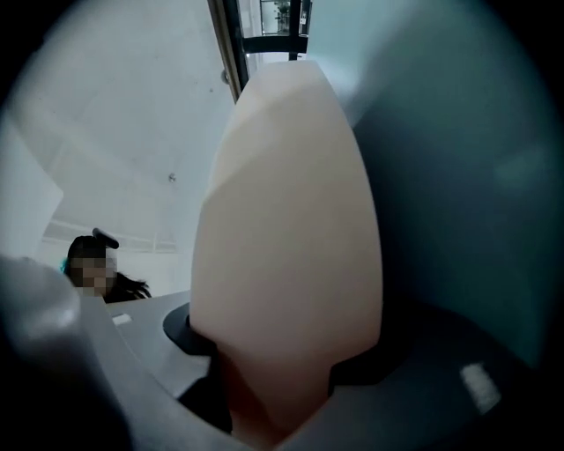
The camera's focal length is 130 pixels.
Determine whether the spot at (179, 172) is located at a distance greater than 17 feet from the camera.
nope
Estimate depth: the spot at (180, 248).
roughly 8.0 feet
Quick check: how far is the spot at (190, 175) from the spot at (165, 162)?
roughly 2.0 feet
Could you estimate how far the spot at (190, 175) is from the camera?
roughly 8.1 feet
